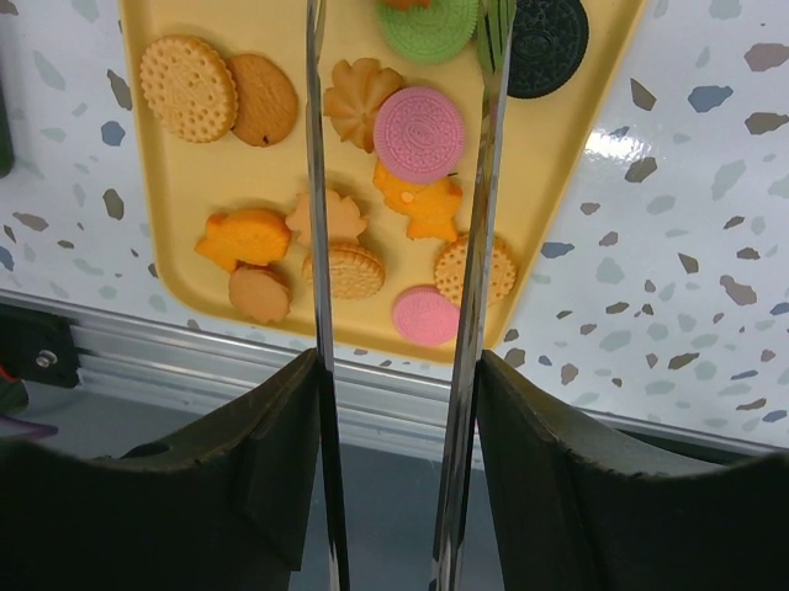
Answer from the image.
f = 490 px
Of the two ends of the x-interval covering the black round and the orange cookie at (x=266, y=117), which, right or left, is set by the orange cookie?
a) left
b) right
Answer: a
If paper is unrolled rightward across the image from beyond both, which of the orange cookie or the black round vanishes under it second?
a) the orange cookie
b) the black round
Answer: b
